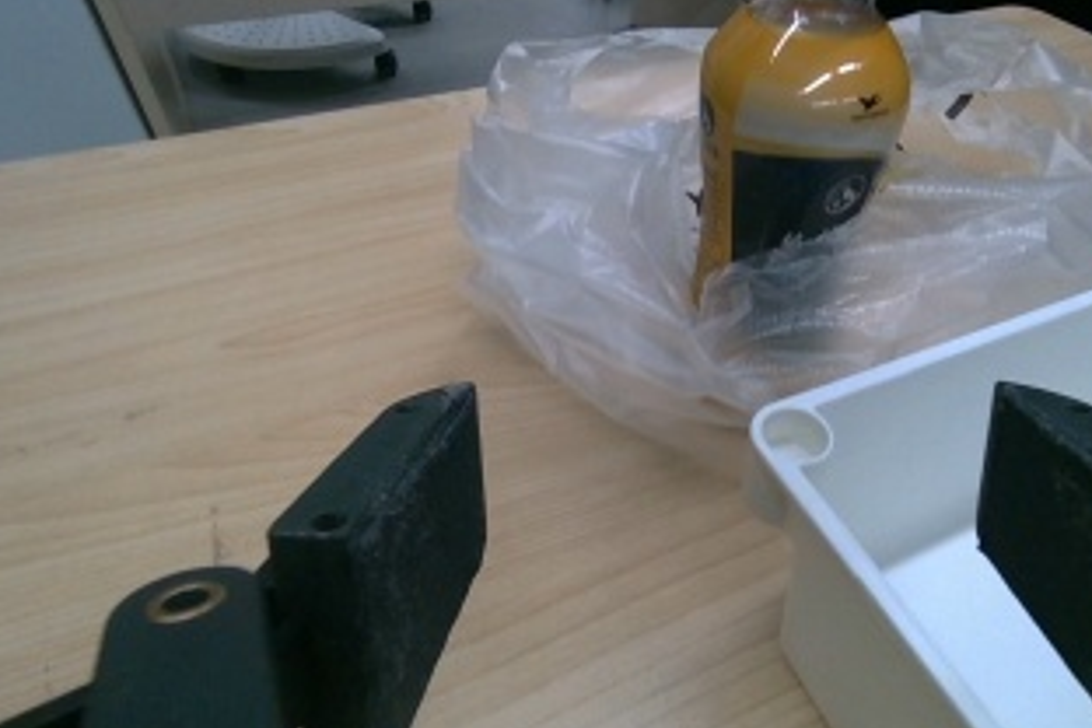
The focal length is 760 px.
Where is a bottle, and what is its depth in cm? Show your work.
Location: (806, 78)
Edge pixels: (702, 133), (895, 139)
Apparent span = √((895 - 702)² + (139 - 133)²) = 193 px
True span ≈ 5.2 cm
Depth = focal length · true span / apparent span = 760 · 5.2 / 193 = 20.5 cm
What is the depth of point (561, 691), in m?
0.21
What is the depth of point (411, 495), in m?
0.08
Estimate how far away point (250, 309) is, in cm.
31.1
